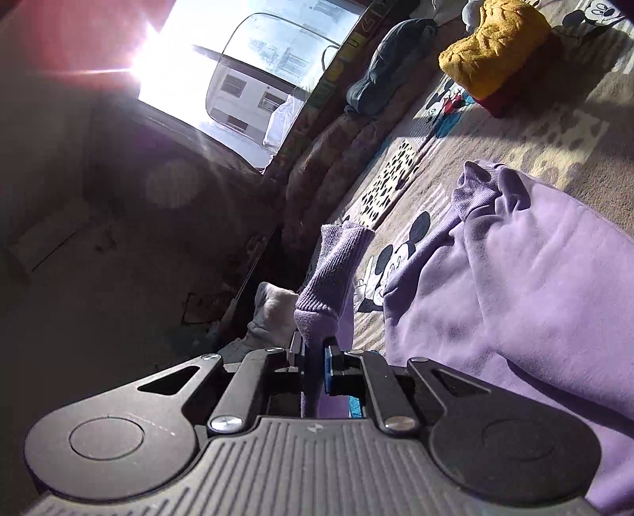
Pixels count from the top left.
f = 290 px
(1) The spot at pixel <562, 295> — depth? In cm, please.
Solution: 14.4 cm
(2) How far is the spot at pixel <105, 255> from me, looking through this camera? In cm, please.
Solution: 188.7 cm
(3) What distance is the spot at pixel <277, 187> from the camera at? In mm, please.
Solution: 1832 mm
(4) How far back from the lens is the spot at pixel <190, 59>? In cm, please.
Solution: 152.1 cm
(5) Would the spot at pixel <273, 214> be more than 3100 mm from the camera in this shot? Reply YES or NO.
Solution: NO
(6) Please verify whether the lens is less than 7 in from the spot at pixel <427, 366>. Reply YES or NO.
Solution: YES
